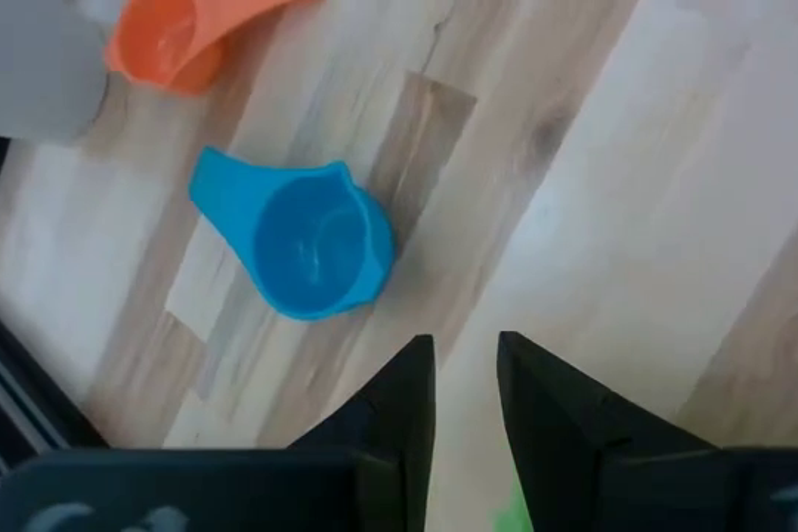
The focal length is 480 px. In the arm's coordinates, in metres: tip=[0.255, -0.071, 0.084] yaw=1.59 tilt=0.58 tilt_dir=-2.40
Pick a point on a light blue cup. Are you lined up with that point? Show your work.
Light blue cup: at (312, 253)
Going straight down, the gripper lands at: (538, 333)
Offset right in the image ~ -0.111 m
Offset up in the image ~ 0.038 m
Image right, in the arm's axes = (cos(yaw), sin(yaw)) = (cos(1.59), sin(1.59)) = (-0.019, 1.000)
Image up, in the arm's axes = (-sin(yaw), cos(yaw)) = (-1.000, -0.019)
Move = offset right * image right + offset up * image up = -0.111 * (-0.019, 1.000) + 0.038 * (-1.000, -0.019) = (-0.036, -0.112) m
Target = tip + move = (0.255, -0.071) + (-0.036, -0.112) = (0.219, -0.183) m
Length of the move = sqrt((-0.036)**2 + (-0.112)**2) = 0.118 m
Lined up (within 0.02 m)? 0.118 >= 0.02, so no
